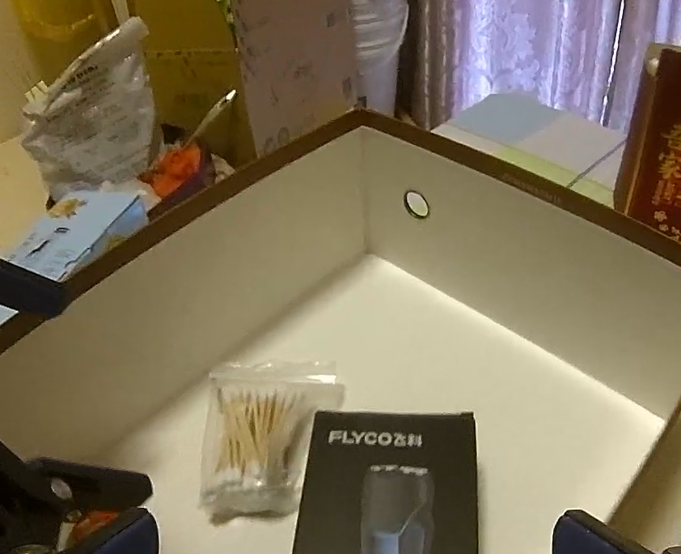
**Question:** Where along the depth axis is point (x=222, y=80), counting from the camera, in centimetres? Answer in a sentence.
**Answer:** Point (x=222, y=80) sits 106.1 cm from the camera.

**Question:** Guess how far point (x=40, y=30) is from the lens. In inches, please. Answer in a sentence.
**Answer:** Along the camera's viewing axis, point (x=40, y=30) is 48.5 in out.

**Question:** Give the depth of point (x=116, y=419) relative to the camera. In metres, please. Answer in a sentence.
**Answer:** The z-distance from the camera to point (x=116, y=419) is 0.308 m.

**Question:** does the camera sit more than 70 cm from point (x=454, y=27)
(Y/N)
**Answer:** Y.

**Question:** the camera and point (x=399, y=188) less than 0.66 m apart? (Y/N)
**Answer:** Y.

